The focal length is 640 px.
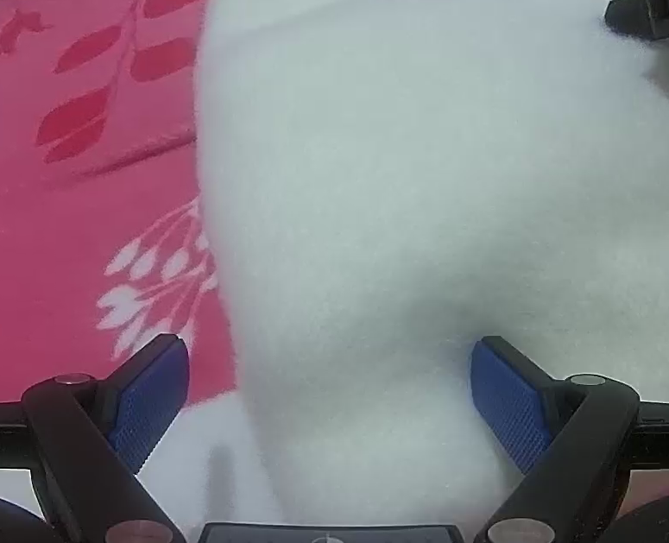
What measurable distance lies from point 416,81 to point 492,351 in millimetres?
103

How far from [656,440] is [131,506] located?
0.076m

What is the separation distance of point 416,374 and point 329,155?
0.228 ft

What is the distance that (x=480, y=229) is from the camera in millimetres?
162

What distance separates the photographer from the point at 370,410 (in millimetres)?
156

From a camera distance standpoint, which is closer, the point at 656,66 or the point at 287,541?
the point at 287,541

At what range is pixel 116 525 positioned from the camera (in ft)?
0.218

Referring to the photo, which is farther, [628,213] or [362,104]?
[362,104]

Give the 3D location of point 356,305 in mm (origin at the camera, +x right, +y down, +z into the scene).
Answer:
(5, 8, 161)

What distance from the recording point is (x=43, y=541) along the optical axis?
0.203 ft

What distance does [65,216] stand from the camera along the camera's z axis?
11.25 inches

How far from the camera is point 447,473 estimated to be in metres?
0.143

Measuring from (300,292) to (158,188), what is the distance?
0.144m

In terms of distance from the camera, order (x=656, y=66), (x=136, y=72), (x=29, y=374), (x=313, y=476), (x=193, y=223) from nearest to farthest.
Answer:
(x=313, y=476) → (x=656, y=66) → (x=29, y=374) → (x=193, y=223) → (x=136, y=72)

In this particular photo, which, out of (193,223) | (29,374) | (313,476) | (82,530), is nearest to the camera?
(82,530)

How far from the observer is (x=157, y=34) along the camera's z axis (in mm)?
391

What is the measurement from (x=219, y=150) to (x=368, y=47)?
0.062 metres

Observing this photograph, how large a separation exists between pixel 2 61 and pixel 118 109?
0.531 ft

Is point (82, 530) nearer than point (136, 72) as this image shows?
Yes

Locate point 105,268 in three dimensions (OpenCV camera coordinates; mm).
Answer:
(-94, 0, 258)

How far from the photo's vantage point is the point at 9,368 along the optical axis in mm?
230

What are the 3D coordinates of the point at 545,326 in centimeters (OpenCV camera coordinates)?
(5.1, 1.4, 15.2)

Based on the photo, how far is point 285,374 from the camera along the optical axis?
0.163 meters
